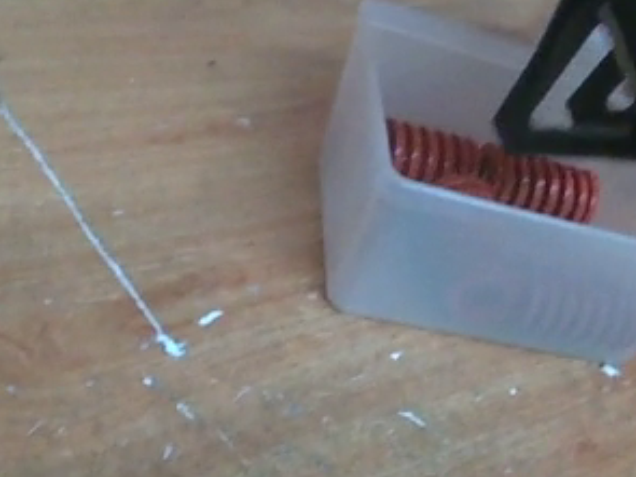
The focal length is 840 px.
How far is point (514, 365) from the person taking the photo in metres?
0.319

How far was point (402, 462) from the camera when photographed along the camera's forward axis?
272 mm

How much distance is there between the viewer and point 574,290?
0.294 metres

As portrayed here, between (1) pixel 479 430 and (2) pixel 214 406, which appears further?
(1) pixel 479 430

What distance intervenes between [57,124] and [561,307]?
202mm

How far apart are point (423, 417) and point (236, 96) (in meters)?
0.170

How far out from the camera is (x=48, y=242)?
28.6cm

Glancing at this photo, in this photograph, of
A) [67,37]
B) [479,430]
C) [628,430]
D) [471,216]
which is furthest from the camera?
[67,37]

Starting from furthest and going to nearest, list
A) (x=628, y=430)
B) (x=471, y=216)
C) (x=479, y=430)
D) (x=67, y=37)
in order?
(x=67, y=37) → (x=628, y=430) → (x=479, y=430) → (x=471, y=216)

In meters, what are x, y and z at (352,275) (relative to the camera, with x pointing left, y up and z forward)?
(-0.012, -0.013, 0.290)

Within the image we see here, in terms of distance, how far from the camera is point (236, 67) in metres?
0.391

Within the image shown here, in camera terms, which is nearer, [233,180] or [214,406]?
[214,406]

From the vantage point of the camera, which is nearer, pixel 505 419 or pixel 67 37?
pixel 505 419

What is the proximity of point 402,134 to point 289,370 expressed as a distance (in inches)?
4.42

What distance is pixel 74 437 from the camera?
0.787 feet

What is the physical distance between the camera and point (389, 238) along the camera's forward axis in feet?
0.892

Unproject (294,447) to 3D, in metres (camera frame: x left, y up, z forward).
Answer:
(0.007, -0.065, 0.261)

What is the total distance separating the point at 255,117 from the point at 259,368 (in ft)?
0.437

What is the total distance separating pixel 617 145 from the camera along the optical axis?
0.827 feet

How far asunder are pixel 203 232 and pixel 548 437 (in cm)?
14.6

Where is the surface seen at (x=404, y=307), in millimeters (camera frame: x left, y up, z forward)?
(-31, -25, 304)

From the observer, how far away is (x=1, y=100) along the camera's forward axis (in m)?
0.325

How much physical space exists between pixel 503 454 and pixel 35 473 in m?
0.153
